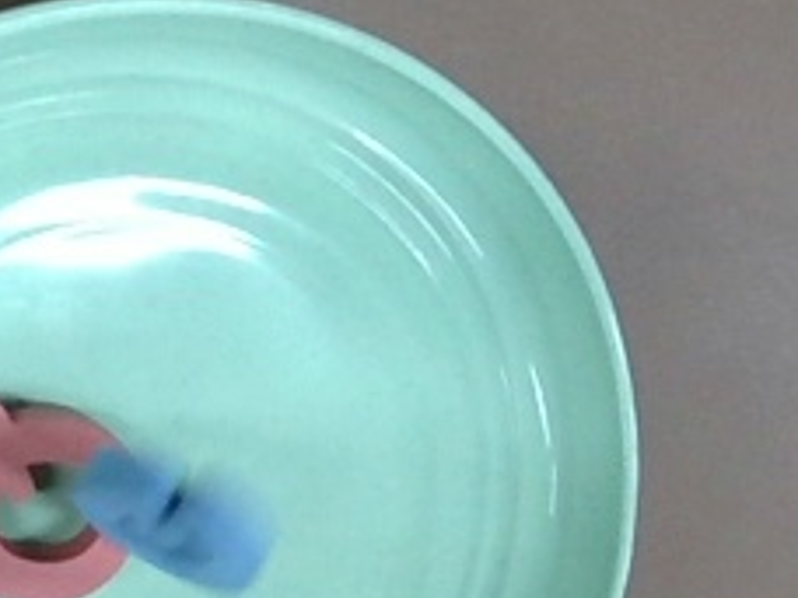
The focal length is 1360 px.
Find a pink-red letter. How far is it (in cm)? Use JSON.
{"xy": [19, 505], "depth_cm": 22.5}
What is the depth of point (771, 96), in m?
0.293
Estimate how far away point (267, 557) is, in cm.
25.0
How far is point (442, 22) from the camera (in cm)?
25.2
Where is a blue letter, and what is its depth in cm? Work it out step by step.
Location: (187, 519)
Edge pixels: (150, 559), (187, 484)
Apparent size = sqrt((187 - 150)^2 + (559 - 484)^2) = 84 px
Real size ≈ 1.4 cm
Distance = focal length * real size / apparent size = 1360 * 1.4 / 84 = 22.7 cm
